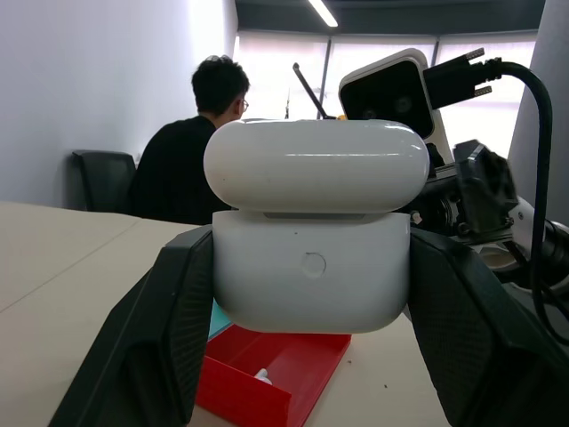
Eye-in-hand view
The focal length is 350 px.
<question>In this image, which is closer: the surface at <353, 94> or the surface at <194, 334>?</question>
<answer>The surface at <194, 334>.</answer>
<question>Work out how far the white case seen at <310, 270> is from the camera's viewpoint.</question>
<answer>About 8.5 cm.</answer>
<question>I'm trying to tell which is farther from the camera, the surface at <273, 154> or the surface at <463, 184>.</question>
<answer>The surface at <463, 184>.</answer>
<question>Give me the range from the camera to the surface at <219, 140>.</question>
<answer>About 8.6 cm.</answer>
<question>What's the depth to the surface at <373, 125>?</question>
<answer>About 8.3 cm.</answer>
